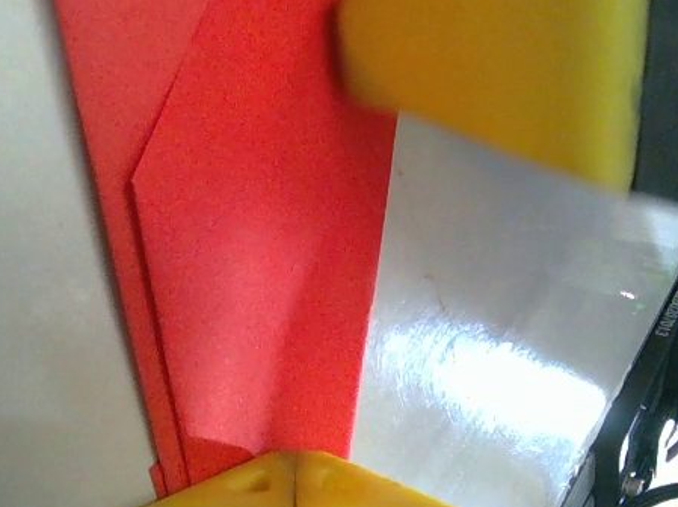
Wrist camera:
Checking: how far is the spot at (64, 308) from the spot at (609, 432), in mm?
About 270mm apart.
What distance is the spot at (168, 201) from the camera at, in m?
0.067m from the camera.
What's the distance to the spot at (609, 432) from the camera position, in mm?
Approximately 273mm.
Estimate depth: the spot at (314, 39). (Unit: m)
Close to 0.082m.
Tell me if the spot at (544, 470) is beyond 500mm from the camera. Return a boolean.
false
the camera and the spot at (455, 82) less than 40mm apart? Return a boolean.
false
